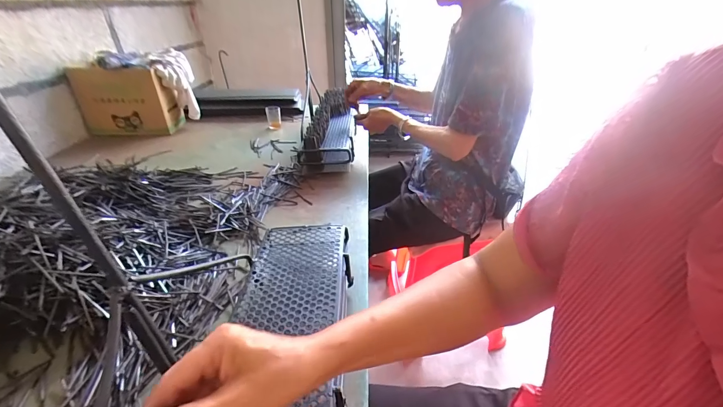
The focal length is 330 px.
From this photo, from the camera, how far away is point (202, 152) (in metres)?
1.202

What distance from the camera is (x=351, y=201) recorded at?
86.2cm

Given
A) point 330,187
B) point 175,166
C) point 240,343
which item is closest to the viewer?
point 240,343

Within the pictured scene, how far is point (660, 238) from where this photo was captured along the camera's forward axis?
197 mm

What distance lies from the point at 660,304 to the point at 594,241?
5.1cm

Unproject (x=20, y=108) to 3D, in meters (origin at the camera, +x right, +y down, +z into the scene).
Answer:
(-1.127, -0.314, 1.088)

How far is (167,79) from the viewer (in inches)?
50.23

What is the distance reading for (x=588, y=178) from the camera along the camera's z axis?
0.772 feet

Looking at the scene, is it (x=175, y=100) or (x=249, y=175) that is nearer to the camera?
(x=249, y=175)

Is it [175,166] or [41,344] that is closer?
[41,344]

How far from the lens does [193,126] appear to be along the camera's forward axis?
1.379 meters

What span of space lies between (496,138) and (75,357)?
86.5 centimetres

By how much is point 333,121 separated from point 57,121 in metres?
1.039

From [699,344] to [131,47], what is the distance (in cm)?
208.6

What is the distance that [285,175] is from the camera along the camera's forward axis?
95.2 cm

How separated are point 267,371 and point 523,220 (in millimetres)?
249

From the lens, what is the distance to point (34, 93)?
1.132 metres

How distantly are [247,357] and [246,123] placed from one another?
1303mm

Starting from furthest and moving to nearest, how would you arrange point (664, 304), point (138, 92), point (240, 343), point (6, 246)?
point (138, 92) → point (6, 246) → point (240, 343) → point (664, 304)

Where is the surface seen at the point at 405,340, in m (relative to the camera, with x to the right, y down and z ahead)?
(0.042, 0.129, 0.310)

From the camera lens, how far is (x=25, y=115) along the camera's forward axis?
3.665 ft

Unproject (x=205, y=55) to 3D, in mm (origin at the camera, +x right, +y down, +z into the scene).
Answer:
(-1087, -1026, 2286)

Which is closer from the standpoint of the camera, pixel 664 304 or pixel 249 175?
pixel 664 304
